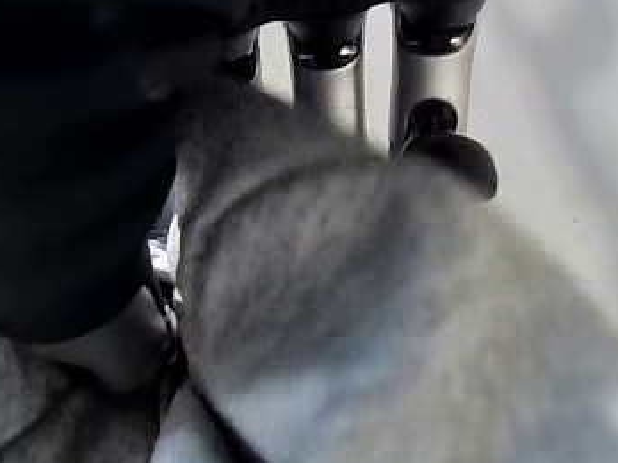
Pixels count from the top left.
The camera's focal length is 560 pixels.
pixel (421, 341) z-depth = 0.076 metres
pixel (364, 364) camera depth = 0.078 metres
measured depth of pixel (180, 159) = 0.088 metres
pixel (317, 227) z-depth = 0.084 metres
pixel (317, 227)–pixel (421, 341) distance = 0.022 metres
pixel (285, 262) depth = 0.085 metres
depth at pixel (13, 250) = 0.076 metres
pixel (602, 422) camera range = 0.076 metres
